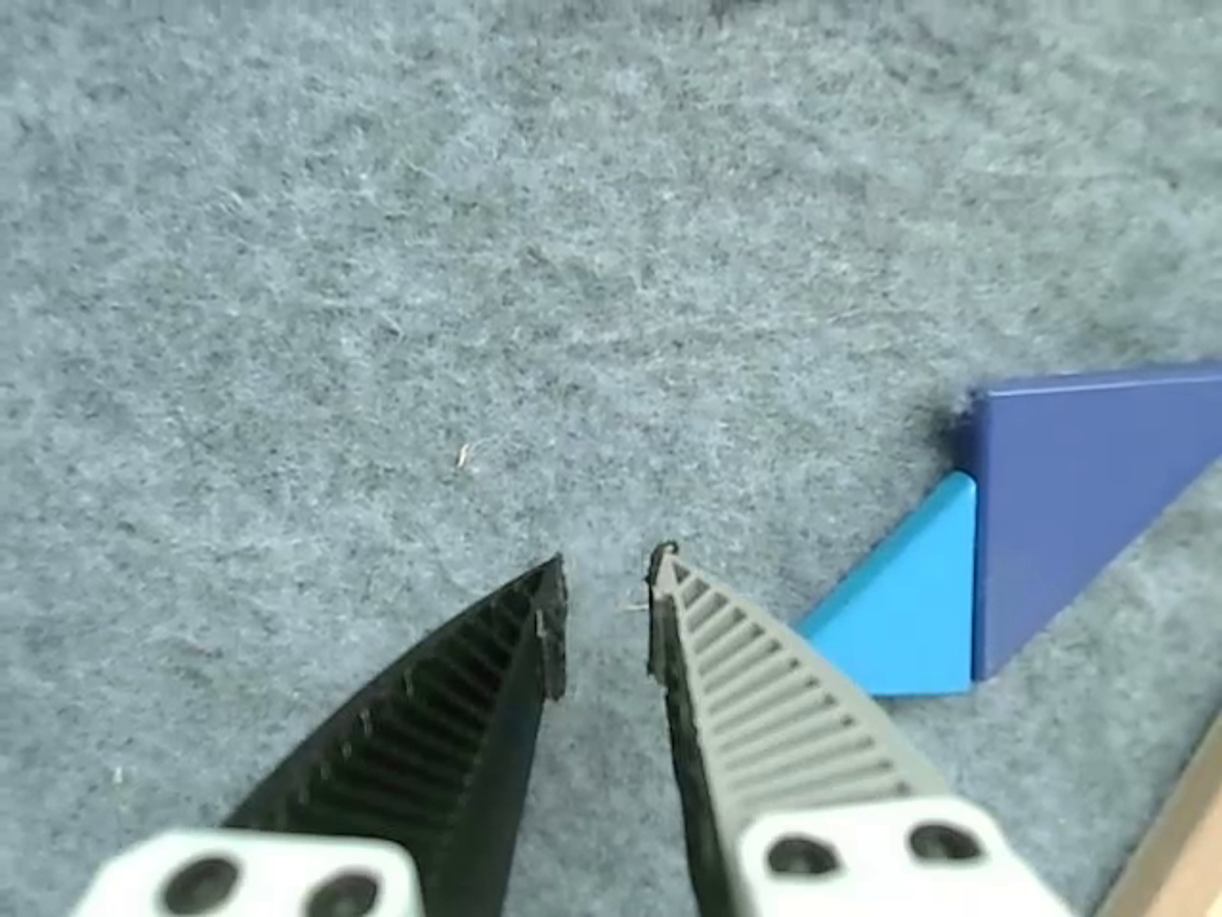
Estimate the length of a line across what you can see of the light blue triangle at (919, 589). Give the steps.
Real span ≈ 2.0 cm
Edge pixels: (877, 547), (971, 642)
Span in pixels = √((971 - 877)² + (642 - 547)²) = 134 px
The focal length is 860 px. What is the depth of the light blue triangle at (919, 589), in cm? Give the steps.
Distance from the camera = focal length × real span / span in pixels = 860 × 2.0 / 134 = 12.8 cm
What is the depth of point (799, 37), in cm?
12.5
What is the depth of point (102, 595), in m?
0.143
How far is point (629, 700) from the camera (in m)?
0.145
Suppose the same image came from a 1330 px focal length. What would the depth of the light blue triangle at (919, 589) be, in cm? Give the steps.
Distance from the camera = focal length × real span / span in pixels = 1330 × 2.0 / 134 = 19.9 cm
